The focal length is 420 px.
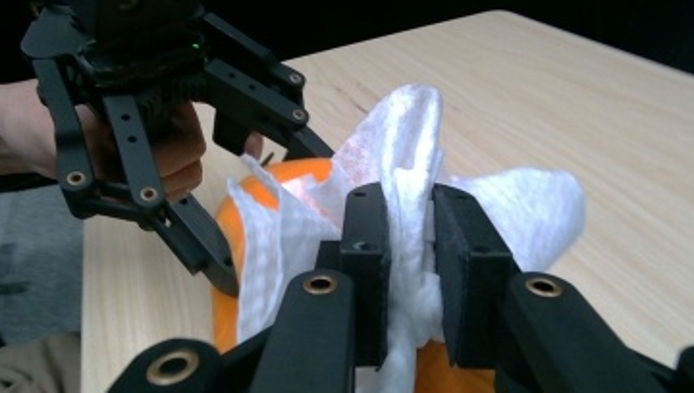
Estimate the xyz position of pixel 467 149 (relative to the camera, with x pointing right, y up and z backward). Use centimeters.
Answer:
(10.6, 4.2, -36.4)

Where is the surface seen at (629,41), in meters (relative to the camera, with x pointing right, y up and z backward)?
(0.948, 0.521, -1.344)

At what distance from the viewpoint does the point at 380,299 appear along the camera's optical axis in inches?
2.87

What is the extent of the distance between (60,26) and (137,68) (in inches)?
1.19

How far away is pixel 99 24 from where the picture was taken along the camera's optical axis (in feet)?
0.52

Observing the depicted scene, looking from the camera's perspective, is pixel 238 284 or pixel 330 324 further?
pixel 238 284

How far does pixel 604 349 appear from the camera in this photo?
52 millimetres

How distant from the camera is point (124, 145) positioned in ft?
0.51

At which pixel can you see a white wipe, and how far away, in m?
(411, 139), 0.127 m

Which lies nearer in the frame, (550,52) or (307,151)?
(307,151)

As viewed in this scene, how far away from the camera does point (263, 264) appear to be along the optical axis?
0.11 metres

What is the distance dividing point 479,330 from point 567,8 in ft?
5.18

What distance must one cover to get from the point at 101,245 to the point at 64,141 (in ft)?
0.64

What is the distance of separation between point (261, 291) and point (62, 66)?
130mm

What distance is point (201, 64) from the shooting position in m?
0.19

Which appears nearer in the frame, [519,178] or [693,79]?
[519,178]

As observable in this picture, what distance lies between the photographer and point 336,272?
6.9 cm

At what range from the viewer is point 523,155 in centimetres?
35.1
